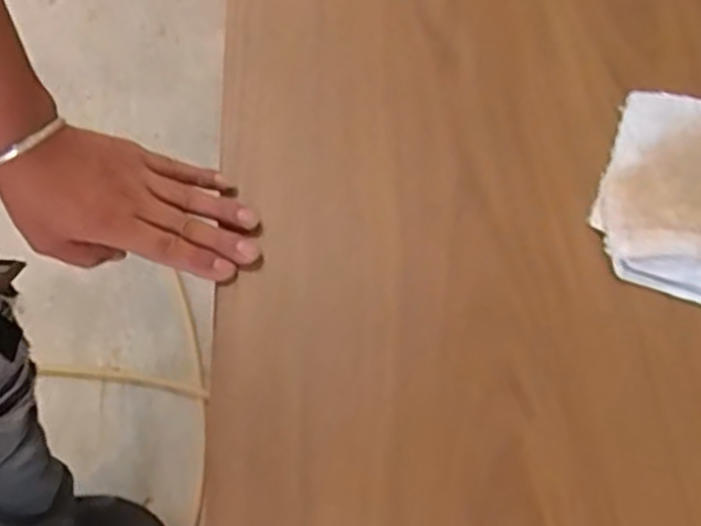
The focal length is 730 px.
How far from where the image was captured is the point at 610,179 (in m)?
0.518

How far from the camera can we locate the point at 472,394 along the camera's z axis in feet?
1.491

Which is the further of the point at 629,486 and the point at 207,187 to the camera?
the point at 207,187

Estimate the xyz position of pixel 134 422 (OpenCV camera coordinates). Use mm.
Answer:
(-339, 247, 1153)

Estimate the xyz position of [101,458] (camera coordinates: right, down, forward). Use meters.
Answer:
(-0.380, 0.294, 1.121)

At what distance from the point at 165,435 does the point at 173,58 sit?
0.842 meters

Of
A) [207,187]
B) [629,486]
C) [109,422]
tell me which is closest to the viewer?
[629,486]

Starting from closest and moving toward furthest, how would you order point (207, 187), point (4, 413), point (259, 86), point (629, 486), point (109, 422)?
1. point (629, 486)
2. point (207, 187)
3. point (259, 86)
4. point (4, 413)
5. point (109, 422)

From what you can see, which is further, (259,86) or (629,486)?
(259,86)

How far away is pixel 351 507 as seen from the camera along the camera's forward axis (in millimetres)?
424

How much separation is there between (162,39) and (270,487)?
4.418 feet

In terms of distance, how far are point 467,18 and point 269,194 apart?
22.0 centimetres

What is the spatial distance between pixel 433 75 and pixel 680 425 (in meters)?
0.293

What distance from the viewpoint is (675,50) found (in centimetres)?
60.3

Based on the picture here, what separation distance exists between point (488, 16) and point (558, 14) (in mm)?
61

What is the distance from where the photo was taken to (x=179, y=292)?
4.055ft

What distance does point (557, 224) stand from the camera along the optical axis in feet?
1.690

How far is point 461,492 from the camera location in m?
0.428

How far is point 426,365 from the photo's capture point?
1.522ft

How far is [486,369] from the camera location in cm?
46.1

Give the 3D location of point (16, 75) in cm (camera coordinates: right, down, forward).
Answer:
(-21.5, -12.0, 44.2)

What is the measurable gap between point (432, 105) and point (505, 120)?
56 millimetres

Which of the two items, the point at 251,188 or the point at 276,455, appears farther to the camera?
the point at 251,188
